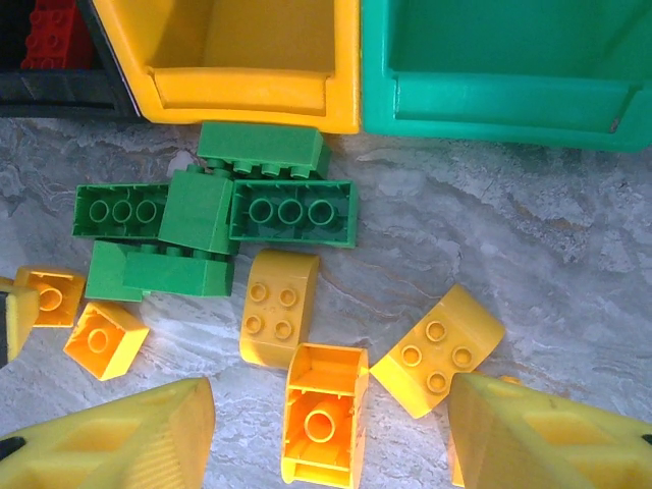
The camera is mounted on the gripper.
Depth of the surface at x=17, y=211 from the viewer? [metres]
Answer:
0.271 m or so.
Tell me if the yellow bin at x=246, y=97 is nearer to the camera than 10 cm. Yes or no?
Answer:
No.
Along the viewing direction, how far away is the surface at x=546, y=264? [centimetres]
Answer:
It's roughly 19.3 cm from the lens.
